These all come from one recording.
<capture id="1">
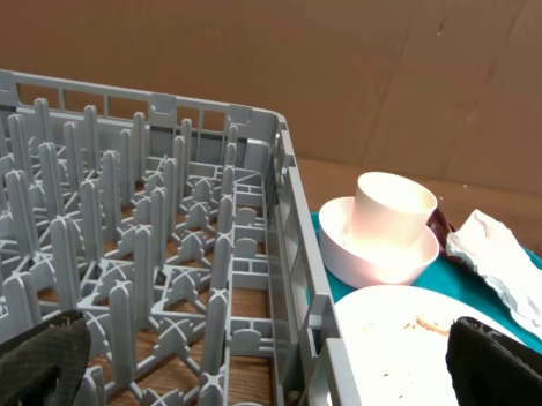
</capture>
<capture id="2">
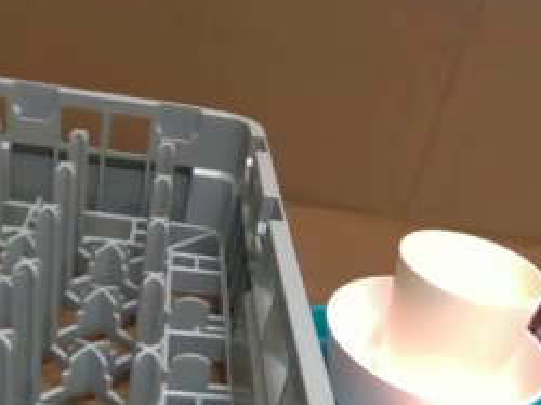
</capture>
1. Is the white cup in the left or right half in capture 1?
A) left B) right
B)
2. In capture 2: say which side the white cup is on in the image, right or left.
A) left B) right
B)
